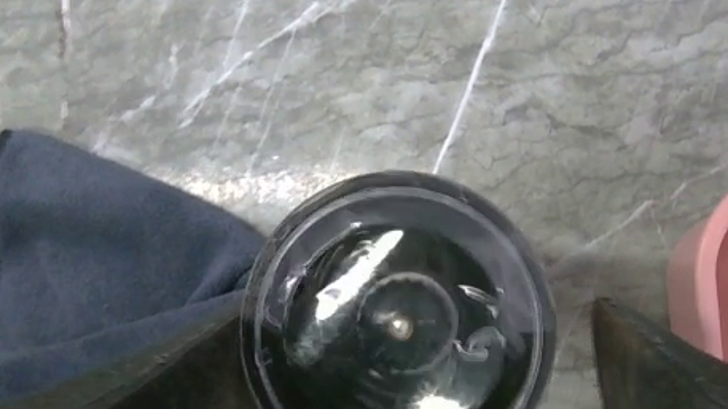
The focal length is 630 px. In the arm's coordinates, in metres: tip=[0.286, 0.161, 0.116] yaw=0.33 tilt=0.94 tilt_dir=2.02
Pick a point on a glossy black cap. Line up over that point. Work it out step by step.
Glossy black cap: at (397, 328)
Where the gripper would land: (429, 311)
Error right in the image ≈ 0.001 m
Error up in the image ≈ -0.001 m
Image right, in the arm's axes = (cos(yaw), sin(yaw)) = (cos(0.33), sin(0.33)) = (0.946, 0.324)
Image up, in the arm's axes = (-sin(yaw), cos(yaw)) = (-0.324, 0.946)
Move = error right × image right + error up × image up = 0.001 × (0.946, 0.324) + (-0.001) × (-0.324, 0.946) = (0.001, -0.001) m
New position = tip + move = (0.286, 0.161) + (0.001, -0.001) = (0.287, 0.160) m
Distance to move = √(0.001² + (-0.001)²) = 0.001 m
Already lined up (within 0.02 m)? 0.001 < 0.02, so yes
